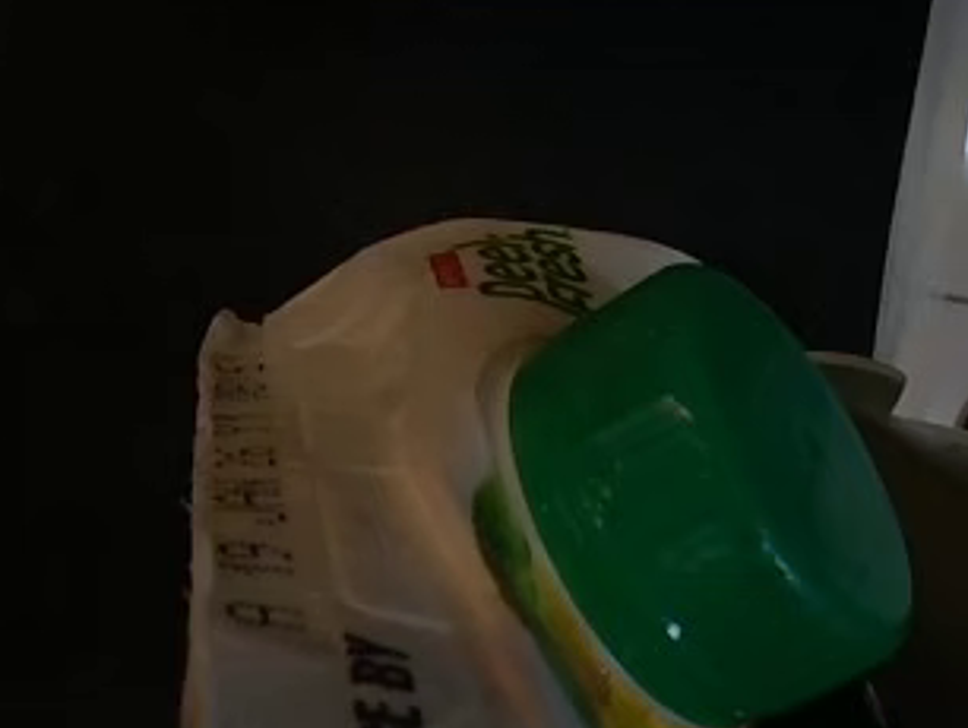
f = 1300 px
The green cap lies at roughly 69 mm from the camera.
To fit around the green cap, the fingers should spread 19 mm.
